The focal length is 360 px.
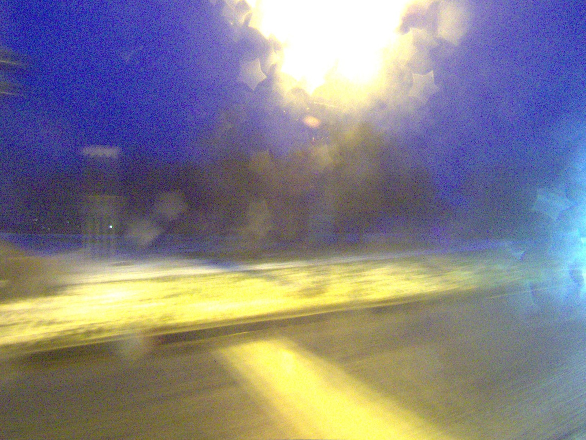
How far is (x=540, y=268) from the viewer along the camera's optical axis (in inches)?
492

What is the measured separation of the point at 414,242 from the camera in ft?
92.1

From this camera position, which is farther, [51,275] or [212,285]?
[212,285]

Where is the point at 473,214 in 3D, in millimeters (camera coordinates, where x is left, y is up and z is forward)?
(-23356, 720, 45822)

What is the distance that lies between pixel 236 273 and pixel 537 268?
10.7 m

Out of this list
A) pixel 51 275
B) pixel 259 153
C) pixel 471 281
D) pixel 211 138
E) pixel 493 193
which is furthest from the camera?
pixel 493 193

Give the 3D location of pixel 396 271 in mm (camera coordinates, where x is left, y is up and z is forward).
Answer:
(-3243, -1541, 11204)

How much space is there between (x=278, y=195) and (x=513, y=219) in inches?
1545

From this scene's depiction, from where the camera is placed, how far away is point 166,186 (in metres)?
23.8

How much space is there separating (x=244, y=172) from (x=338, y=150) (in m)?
5.58

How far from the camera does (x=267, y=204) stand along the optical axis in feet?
121

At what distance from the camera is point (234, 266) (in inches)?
514

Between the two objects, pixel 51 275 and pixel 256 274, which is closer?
pixel 51 275

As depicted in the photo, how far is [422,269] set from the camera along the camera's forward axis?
1139cm

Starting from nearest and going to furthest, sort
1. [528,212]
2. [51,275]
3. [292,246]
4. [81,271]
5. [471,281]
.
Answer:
[51,275] → [471,281] → [81,271] → [292,246] → [528,212]

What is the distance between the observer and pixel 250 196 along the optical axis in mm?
18190

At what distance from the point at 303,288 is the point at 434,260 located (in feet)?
30.1

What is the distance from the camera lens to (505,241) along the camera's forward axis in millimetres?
29107

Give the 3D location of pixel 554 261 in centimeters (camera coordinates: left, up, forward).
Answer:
(-1092, -167, 1461)

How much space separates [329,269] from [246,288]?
3.92 metres

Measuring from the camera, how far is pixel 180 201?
7549 centimetres

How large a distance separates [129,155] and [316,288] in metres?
19.4

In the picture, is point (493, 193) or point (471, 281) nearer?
point (471, 281)
